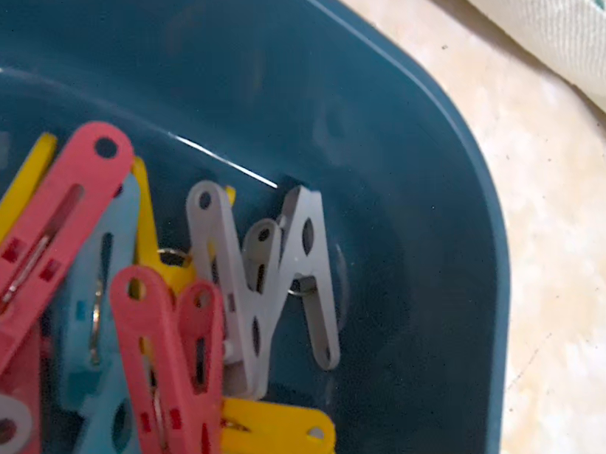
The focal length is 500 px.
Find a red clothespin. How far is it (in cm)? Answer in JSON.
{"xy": [167, 334], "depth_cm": 10.7}
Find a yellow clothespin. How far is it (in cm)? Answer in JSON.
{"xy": [276, 438], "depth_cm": 12.5}
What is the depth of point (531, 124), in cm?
26.3
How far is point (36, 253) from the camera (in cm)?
10.5
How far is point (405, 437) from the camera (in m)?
0.146
